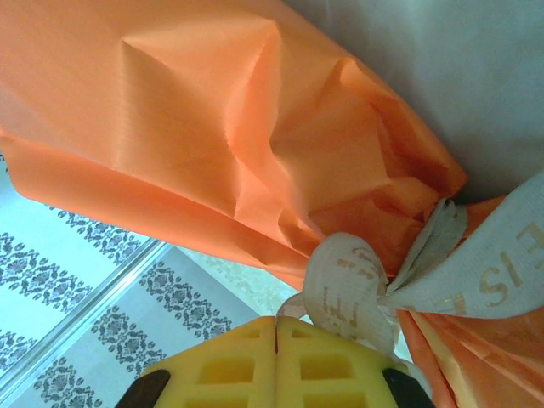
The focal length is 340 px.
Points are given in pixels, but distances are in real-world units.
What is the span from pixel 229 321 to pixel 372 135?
688 mm

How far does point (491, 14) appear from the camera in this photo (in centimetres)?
7.2

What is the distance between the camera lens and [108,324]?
71.4cm

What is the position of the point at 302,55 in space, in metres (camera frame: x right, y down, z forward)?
(0.007, -0.034, 0.073)

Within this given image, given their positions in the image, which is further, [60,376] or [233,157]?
[60,376]

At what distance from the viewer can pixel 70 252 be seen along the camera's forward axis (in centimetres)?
61.5

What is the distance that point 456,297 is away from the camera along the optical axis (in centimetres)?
8.0

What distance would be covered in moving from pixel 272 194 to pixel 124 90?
48mm

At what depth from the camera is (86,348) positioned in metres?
0.689

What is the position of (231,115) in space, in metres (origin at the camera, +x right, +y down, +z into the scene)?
(-0.011, -0.025, 0.089)

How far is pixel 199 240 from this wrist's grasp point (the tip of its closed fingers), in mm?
49

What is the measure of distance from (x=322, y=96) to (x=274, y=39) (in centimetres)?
1.7

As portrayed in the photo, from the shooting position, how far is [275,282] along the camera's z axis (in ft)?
1.193

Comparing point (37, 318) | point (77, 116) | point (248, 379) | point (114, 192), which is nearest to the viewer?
point (248, 379)

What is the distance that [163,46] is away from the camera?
7.8cm

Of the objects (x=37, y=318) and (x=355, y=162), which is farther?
(x=37, y=318)

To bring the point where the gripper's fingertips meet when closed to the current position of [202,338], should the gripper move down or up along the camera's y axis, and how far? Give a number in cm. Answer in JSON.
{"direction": "down", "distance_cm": 23.8}

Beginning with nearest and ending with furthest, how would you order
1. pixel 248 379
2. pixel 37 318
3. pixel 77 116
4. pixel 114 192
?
1. pixel 248 379
2. pixel 77 116
3. pixel 114 192
4. pixel 37 318

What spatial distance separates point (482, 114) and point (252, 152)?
62mm

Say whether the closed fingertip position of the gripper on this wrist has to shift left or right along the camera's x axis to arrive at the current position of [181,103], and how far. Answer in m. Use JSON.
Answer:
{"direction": "left", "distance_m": 0.025}

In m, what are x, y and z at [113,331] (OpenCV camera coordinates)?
(-0.337, 0.264, 0.705)

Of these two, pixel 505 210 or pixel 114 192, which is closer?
pixel 505 210

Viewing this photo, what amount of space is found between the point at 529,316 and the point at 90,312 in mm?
794

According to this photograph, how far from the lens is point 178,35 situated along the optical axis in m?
0.076

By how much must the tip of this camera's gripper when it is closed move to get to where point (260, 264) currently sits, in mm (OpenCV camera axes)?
(-5, -15, 26)

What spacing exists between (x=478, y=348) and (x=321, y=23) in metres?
0.105

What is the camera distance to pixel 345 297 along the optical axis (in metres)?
0.083
